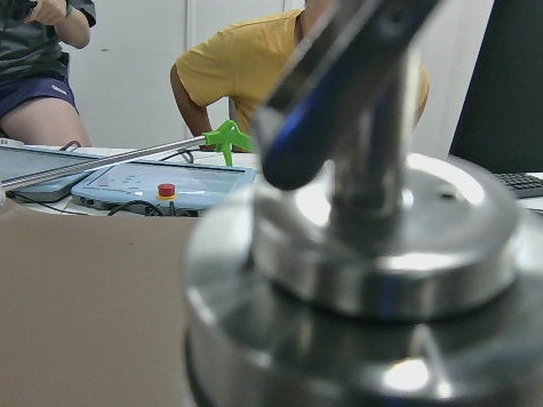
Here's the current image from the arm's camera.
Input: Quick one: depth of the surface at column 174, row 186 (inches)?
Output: Roughly 35.5 inches
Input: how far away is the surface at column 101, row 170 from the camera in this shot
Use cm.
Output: Roughly 102.3 centimeters
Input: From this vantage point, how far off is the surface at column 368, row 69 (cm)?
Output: Roughly 10.4 centimeters
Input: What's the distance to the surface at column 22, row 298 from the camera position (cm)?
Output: Roughly 45.5 centimeters
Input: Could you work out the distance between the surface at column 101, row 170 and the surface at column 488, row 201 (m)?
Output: Roughly 0.966 meters
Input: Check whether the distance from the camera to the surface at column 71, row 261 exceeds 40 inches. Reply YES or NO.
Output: NO
